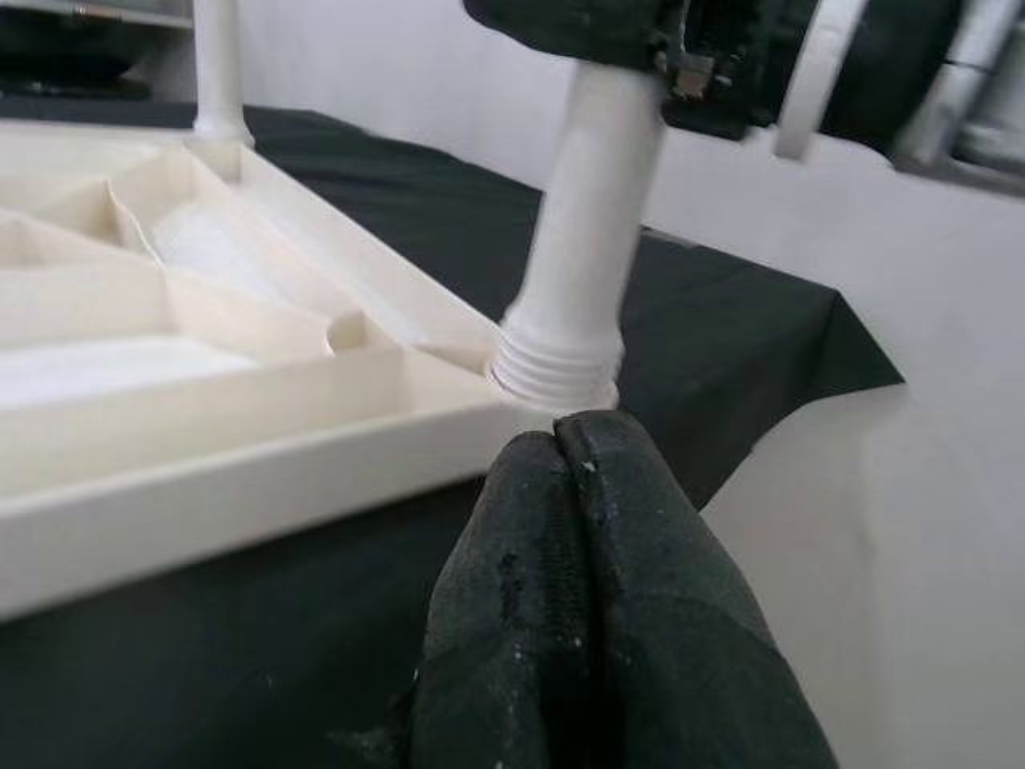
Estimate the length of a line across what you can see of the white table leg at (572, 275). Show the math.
Physical size ≈ 12.8 cm
Edges: (549, 409), (610, 67)
Apparent size = √((610 − 549)² + (409 − 67)²) = 347 px
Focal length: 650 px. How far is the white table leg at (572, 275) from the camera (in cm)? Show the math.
Depth = focal length × physical size / apparent size = 650 × 12.8 / 347 = 24.0 cm
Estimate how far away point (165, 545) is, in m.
0.18
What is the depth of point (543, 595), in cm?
6.2
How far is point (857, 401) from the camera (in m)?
0.63
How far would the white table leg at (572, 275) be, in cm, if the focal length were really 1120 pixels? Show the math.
Depth = focal length × physical size / apparent size = 1120 × 12.8 / 347 = 41.3 cm
